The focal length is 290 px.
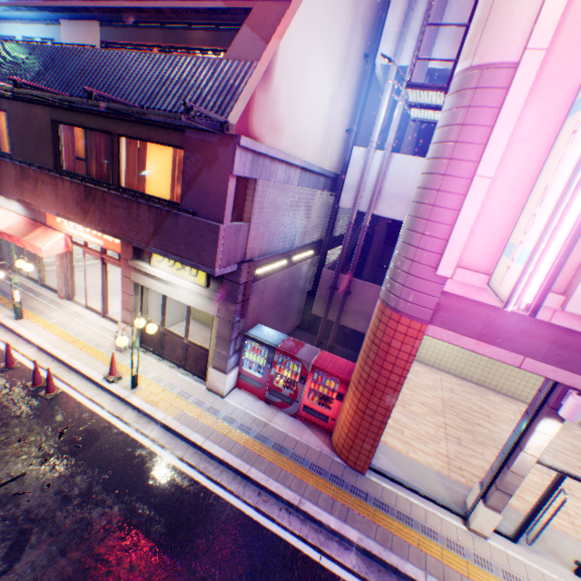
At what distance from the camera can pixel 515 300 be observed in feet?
12.8

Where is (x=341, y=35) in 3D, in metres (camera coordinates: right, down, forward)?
(1.54, -7.64, 8.72)

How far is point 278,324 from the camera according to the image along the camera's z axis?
12.0 m

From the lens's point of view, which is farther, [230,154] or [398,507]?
[398,507]

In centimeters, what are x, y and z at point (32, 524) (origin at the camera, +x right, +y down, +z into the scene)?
(-483, 437, 543)

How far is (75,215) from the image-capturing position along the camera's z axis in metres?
8.47

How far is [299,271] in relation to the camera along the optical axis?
12.2 meters

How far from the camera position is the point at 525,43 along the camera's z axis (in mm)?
4441

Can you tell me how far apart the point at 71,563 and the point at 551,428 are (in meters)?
9.13

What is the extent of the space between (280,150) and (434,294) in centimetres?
524

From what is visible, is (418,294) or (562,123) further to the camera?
(418,294)

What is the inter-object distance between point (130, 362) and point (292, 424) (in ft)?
18.8

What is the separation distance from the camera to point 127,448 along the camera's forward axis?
7172 mm

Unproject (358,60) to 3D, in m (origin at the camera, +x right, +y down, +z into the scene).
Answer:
(2.45, -8.34, 10.53)

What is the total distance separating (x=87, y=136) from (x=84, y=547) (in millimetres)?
11737

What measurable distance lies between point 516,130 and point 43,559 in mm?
10782

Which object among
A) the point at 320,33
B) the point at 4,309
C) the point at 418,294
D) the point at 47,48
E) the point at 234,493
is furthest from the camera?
the point at 4,309

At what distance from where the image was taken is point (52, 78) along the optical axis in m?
8.07

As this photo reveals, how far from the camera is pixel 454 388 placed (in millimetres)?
12266

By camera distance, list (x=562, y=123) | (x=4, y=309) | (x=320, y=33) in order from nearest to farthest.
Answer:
(x=562, y=123) → (x=320, y=33) → (x=4, y=309)

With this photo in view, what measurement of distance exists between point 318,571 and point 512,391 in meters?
11.3

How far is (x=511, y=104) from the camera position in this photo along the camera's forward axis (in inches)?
175

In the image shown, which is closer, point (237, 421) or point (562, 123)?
point (562, 123)
